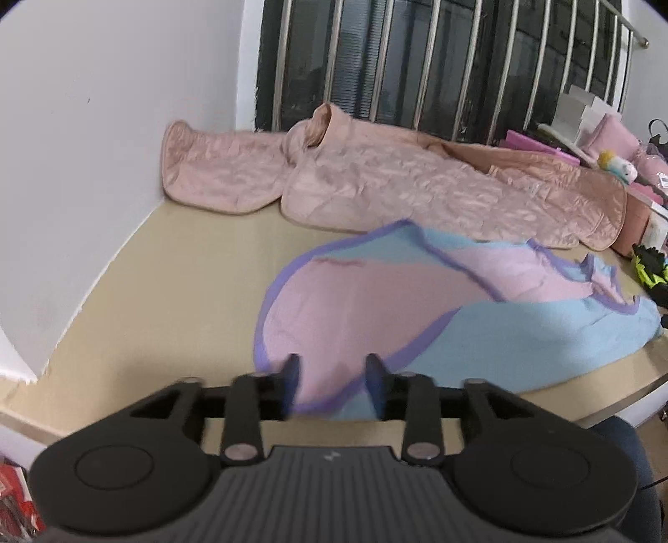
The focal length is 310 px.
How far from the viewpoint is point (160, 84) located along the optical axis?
1.005 ft

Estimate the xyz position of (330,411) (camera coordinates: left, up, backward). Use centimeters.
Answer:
(0.2, -7.5, -17.5)

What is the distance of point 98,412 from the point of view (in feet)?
0.477

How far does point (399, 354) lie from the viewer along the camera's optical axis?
21.6cm

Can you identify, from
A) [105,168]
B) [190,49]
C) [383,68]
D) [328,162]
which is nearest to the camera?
[105,168]

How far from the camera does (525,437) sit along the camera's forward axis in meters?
0.057

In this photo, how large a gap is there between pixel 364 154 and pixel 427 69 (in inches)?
14.70

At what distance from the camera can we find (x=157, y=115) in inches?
12.73

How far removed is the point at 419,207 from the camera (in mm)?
426

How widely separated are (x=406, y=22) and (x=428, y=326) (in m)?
0.880

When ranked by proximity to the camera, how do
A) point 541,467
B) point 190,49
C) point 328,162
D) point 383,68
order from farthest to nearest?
1. point 383,68
2. point 328,162
3. point 190,49
4. point 541,467

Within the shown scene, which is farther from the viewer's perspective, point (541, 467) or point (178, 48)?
point (178, 48)

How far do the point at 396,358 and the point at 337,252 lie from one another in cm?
14.0

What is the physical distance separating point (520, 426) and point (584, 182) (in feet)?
2.597

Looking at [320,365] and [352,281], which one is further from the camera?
[352,281]

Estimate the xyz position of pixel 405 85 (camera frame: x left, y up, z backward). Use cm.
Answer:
(-21.0, 58.3, -76.2)

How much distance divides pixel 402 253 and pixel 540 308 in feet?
0.530

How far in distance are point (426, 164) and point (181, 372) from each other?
25.21 inches

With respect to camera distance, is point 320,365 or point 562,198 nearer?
point 320,365

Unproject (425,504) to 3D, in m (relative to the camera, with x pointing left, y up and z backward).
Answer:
(-0.016, -0.038, -0.043)

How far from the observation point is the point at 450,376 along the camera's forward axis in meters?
0.203

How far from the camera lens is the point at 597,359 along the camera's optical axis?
214 millimetres

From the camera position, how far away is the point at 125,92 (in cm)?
23.3
